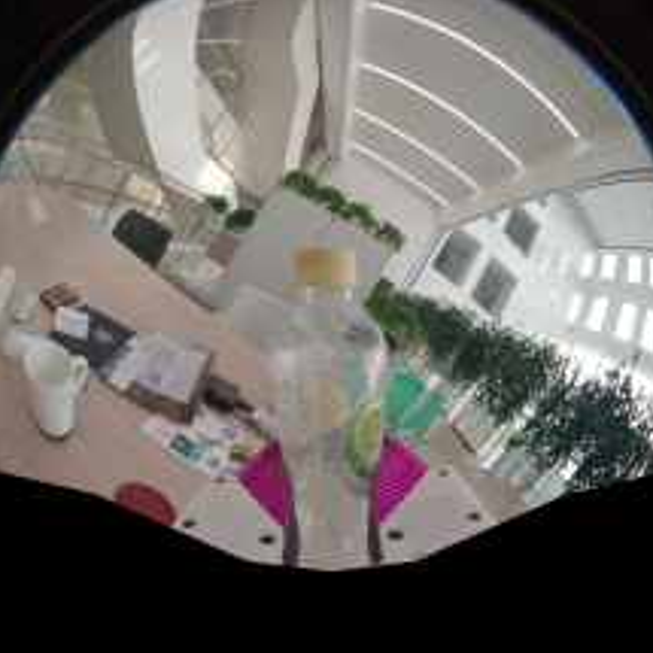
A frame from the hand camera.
**Question:** Would you say the point at column 110, row 296 sits under 0.3 m away from the camera?
(A) Yes
(B) No
**Answer:** (B)

**Question:** How far do you reckon the point at column 244, row 211 is from the point at column 110, row 296?
(A) 5.23 m
(B) 2.80 m
(C) 9.76 m
(D) 1.50 m
**Answer:** (B)

**Question:** Which sits closer to the camera, the point at column 110, row 311 or the point at column 420, row 159, in this frame?
(A) the point at column 420, row 159
(B) the point at column 110, row 311
**Answer:** (B)

